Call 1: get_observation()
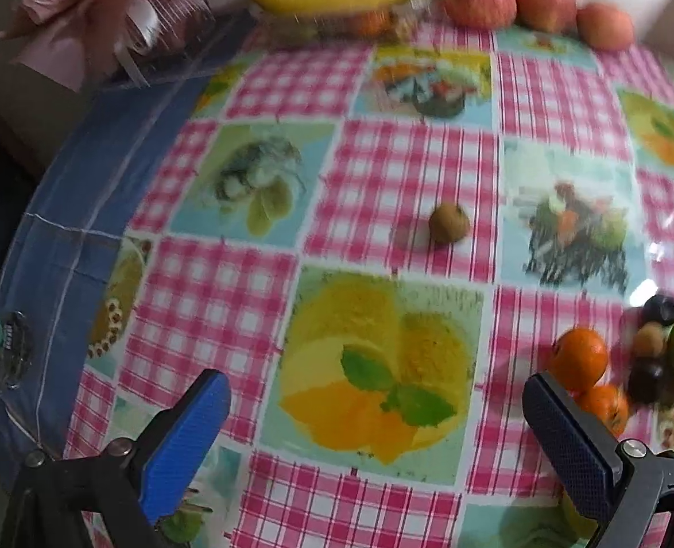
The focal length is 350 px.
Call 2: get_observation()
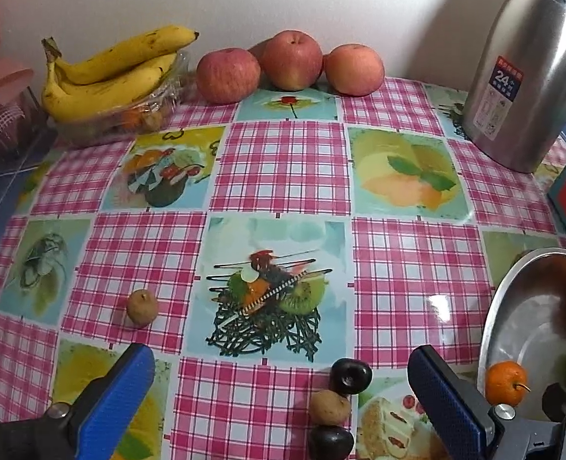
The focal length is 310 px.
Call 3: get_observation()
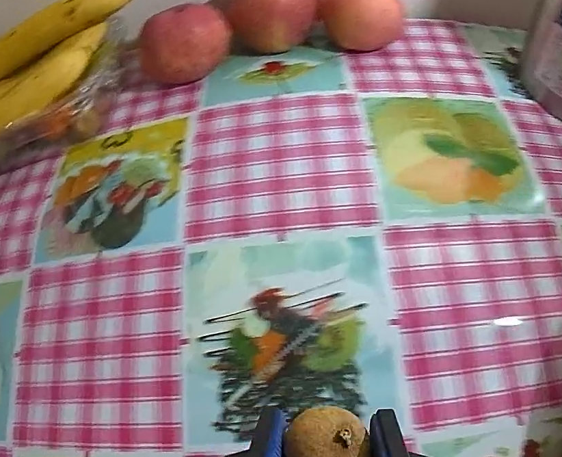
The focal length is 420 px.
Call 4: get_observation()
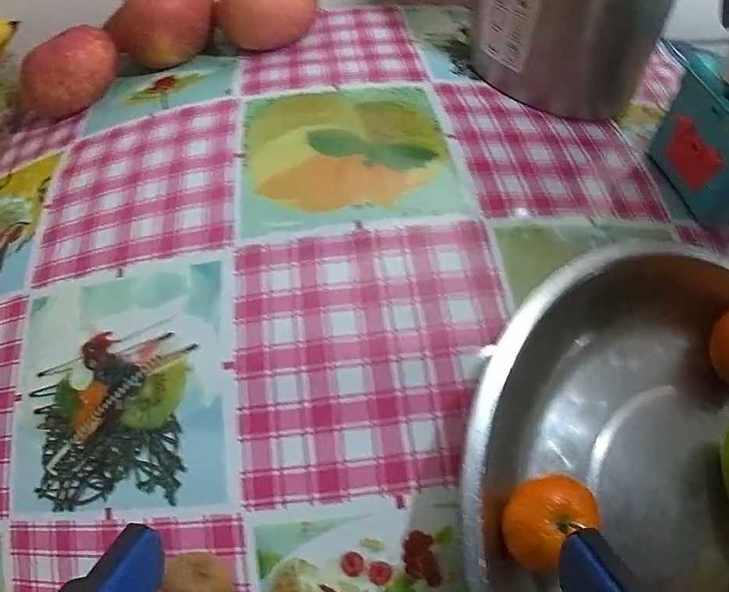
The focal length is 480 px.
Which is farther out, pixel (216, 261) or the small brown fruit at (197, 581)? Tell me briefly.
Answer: Pixel (216, 261), it's more distant.
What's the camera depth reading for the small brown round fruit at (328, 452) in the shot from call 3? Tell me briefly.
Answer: Roughly 9.1 centimetres from the viewpoint.
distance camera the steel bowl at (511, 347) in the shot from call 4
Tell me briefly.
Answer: Somewhere near 16.5 centimetres.
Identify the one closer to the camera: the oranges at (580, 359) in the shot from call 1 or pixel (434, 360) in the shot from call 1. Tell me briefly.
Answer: The oranges at (580, 359) in the shot from call 1 is closer to the camera.
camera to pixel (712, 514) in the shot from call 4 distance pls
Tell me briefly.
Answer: That's 15.9 centimetres.
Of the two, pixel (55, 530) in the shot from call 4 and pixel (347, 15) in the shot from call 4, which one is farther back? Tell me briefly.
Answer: That would be pixel (347, 15) in the shot from call 4.
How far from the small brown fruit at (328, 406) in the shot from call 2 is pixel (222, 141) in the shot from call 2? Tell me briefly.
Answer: Around 26.6 centimetres.
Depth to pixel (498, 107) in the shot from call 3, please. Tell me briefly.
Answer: It's 30.5 centimetres away.
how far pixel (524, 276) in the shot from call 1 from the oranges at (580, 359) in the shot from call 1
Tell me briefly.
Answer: Just about 6.9 centimetres.
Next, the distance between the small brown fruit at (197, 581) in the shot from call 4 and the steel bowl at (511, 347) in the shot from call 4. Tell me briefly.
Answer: 13.9 centimetres
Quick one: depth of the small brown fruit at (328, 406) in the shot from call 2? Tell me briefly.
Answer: It's roughly 15.7 centimetres from the lens.
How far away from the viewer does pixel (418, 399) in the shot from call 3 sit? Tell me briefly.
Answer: 19.8 centimetres or so.
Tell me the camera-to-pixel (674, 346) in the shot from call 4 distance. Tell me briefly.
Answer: Looks like 19.9 centimetres.
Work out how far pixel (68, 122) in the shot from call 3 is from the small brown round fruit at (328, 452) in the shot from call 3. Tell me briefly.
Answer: About 32.8 centimetres.
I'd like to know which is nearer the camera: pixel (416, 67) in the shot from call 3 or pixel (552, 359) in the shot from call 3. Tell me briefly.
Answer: That's pixel (552, 359) in the shot from call 3.
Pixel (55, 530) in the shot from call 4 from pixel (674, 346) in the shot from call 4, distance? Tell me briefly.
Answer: It's about 30.5 centimetres.
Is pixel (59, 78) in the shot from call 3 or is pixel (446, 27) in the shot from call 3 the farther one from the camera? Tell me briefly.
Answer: It's pixel (446, 27) in the shot from call 3.
